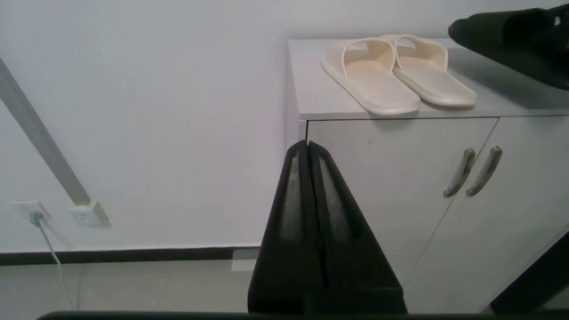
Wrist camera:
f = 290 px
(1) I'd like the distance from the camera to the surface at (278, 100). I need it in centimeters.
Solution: 56.1 cm
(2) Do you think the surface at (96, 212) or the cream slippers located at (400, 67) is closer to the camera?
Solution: the cream slippers located at (400, 67)
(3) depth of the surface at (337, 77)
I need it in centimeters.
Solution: 35.3 cm
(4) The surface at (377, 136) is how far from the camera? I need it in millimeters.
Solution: 328 mm
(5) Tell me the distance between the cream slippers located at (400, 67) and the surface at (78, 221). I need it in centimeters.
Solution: 80.3 cm
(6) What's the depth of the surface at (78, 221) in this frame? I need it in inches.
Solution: 28.6 in
